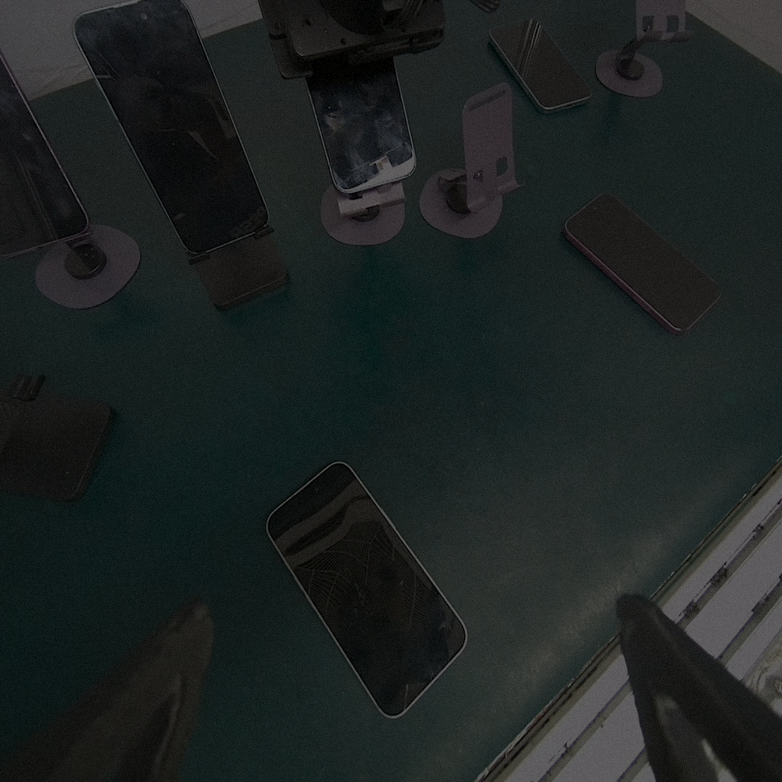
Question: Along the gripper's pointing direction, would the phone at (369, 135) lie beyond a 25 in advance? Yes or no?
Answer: No.

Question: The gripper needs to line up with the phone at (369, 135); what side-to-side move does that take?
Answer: From here, 1.2 in to the left.

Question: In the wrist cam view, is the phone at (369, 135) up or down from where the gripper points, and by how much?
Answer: Target offset 3.6 in up.

